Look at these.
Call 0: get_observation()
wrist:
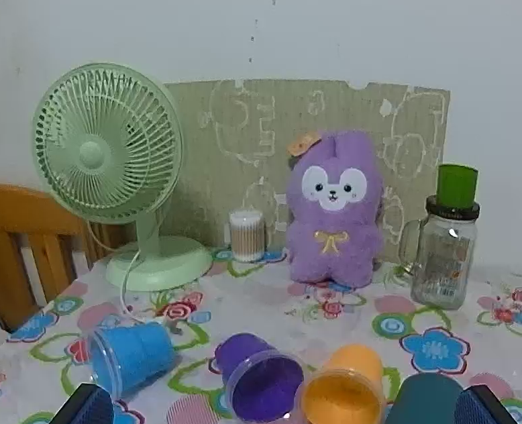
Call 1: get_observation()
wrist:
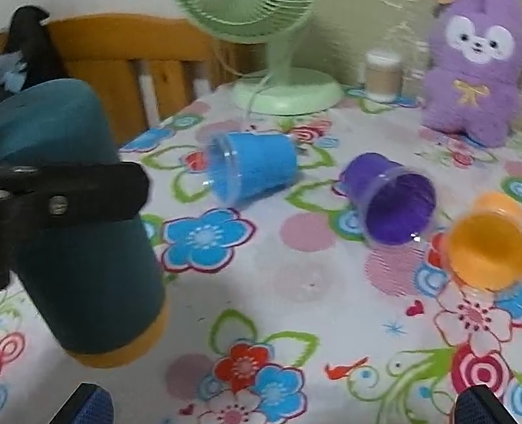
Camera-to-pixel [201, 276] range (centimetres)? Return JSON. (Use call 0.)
{"estimate_cm": 62.8}
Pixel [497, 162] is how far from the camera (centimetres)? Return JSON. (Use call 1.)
{"estimate_cm": 46.6}
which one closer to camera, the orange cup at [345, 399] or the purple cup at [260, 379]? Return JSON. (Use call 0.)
{"estimate": "orange cup"}
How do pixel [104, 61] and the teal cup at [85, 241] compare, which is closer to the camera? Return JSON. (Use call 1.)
{"estimate": "teal cup at [85, 241]"}
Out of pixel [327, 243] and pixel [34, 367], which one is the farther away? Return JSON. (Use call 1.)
{"estimate": "pixel [327, 243]"}
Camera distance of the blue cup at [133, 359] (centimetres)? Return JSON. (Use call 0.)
{"estimate_cm": 36.6}
